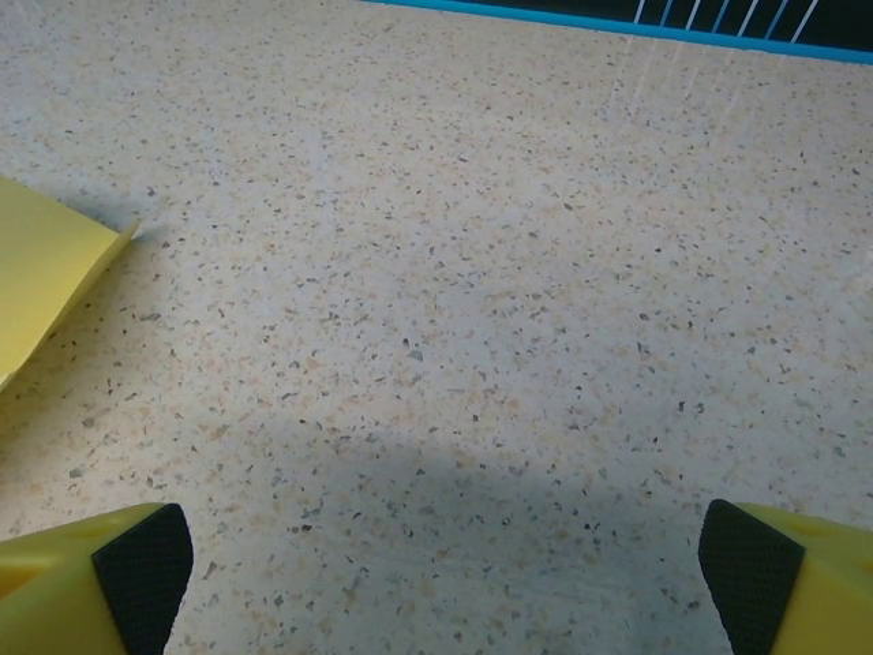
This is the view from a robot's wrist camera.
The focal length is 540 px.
Does the end effector have to travel left to line up with the paper located at (56, 251)? True or false?
=> True.
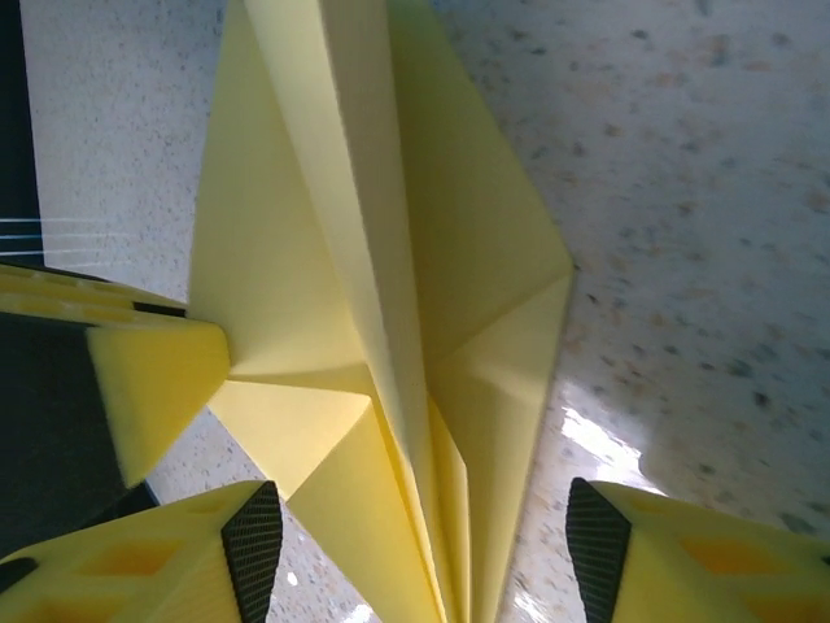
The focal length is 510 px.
Does the end effector have to travel left to line up with the paper located at (332, 304)? True or false?
=> True.
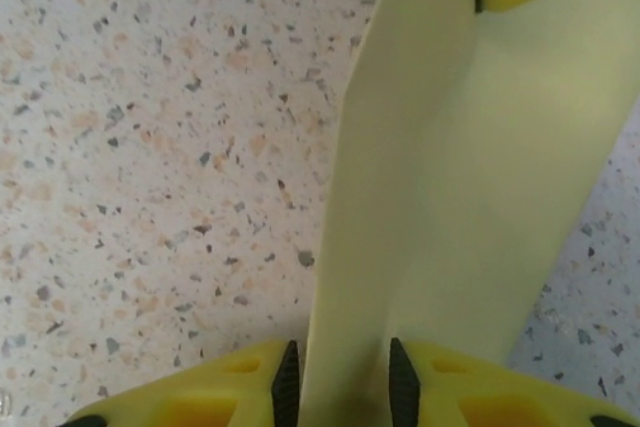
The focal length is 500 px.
Does the end effector have to travel left to line up with the yellow paper sheet located at (483, 119)? True or false?
=> False.
